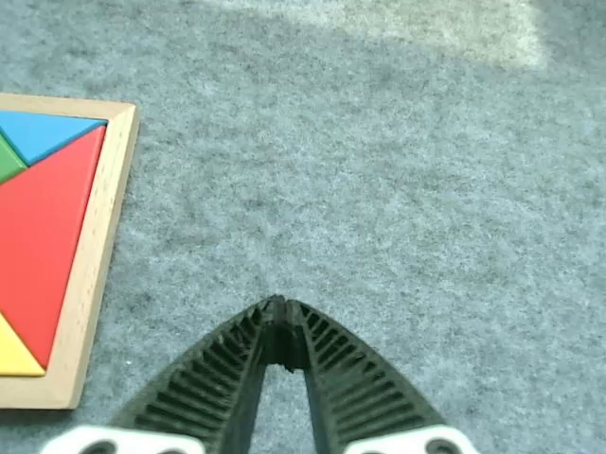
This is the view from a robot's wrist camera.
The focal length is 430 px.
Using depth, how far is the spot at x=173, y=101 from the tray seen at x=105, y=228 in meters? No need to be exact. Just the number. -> 0.07
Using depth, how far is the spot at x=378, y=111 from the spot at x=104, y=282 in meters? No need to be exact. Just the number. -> 0.14
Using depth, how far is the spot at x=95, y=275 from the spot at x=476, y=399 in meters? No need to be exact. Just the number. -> 0.15
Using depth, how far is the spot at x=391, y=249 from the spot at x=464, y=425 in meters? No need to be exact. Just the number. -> 0.07
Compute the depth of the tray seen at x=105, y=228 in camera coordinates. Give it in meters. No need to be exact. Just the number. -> 0.16
